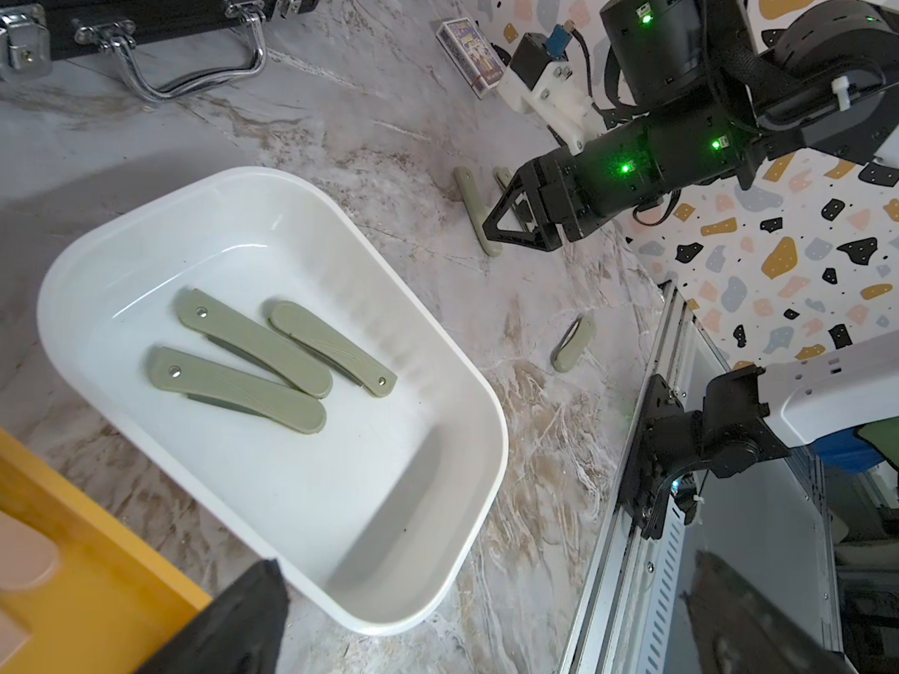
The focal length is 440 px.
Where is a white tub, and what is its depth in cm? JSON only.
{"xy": [361, 502], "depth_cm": 29.3}
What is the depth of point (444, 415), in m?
0.34
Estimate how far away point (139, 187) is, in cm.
27.2
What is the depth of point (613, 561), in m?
0.44
